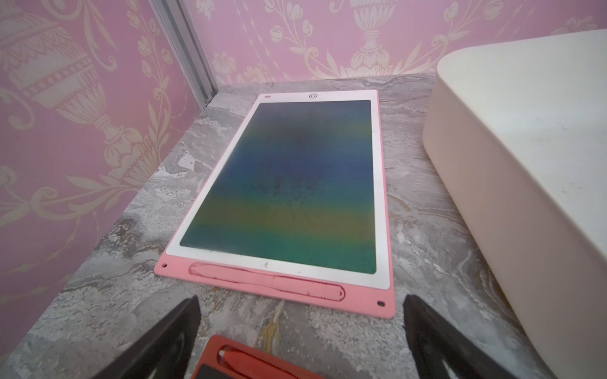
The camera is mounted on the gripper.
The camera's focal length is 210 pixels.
Compared with the jaws, the pink-framed tablet near <283, 232> is off to the left.
Looking down the gripper's axis, the fingertips are behind the pink-framed tablet near <283, 232> by 8.5 centimetres.
